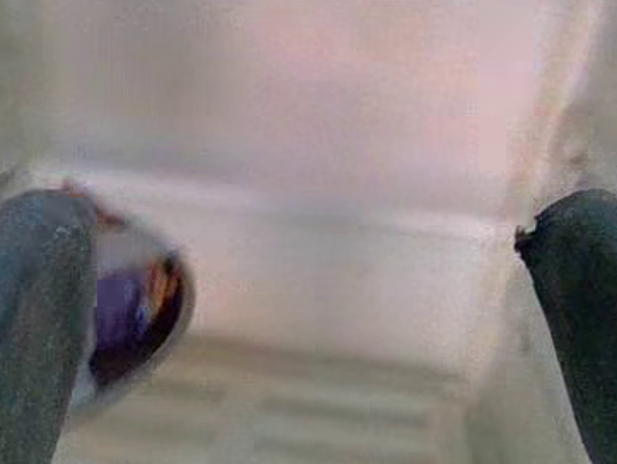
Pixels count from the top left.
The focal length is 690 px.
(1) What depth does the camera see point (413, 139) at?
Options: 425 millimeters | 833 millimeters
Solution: 425 millimeters
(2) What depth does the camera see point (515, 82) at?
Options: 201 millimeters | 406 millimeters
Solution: 406 millimeters
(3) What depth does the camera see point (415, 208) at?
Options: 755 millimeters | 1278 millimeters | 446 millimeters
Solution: 446 millimeters
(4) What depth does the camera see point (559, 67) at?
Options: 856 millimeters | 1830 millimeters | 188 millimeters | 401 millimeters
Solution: 401 millimeters
